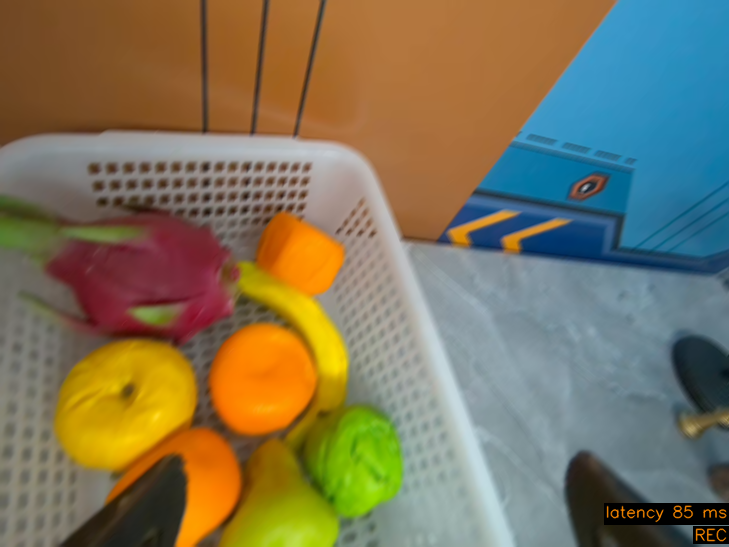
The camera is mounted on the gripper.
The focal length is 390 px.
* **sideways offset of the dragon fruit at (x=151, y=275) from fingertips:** 15cm left
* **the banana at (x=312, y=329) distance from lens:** 32cm
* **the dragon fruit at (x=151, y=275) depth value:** 25cm
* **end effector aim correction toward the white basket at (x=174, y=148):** 15cm left / 3cm up
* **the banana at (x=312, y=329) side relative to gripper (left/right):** left
